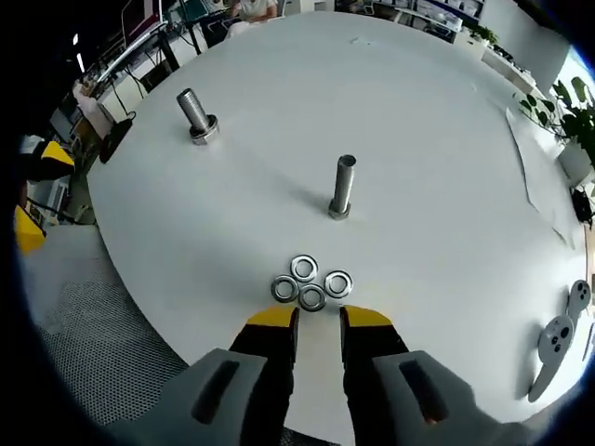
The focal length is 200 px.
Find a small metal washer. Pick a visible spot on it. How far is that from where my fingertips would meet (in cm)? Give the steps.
Where the fingertips would meet: pixel (328, 300), depth ~ 12.8 cm
Small metal washer: pixel (298, 259), depth ~ 13.5 cm
Ahead = object depth - fingertip depth = 13.5 - 12.8 = 0.7 cm
Right of the fingertips ~ -2.0 cm
Down from the fingertips ~ -2.8 cm
Straight-line distance = sqrt(ahead**2 + right**2 + down**2) = sqrt(0.7**2 + (-2.0)**2 + (-2.8)**2) = 3.5 cm
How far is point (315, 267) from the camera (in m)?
0.133
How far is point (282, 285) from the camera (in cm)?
13.0
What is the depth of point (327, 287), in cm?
12.8
